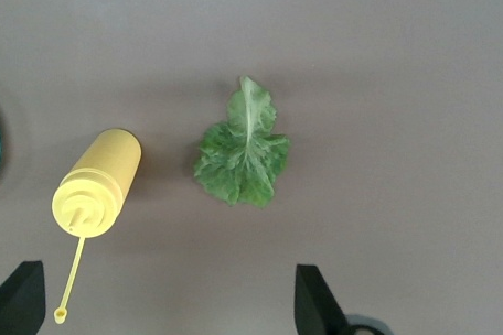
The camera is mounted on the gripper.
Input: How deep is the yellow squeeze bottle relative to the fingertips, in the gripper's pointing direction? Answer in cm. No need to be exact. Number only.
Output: 22
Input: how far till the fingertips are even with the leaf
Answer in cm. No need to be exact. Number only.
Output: 38
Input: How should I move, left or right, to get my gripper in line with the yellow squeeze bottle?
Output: left
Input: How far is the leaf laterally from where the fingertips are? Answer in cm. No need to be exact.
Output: right by 6
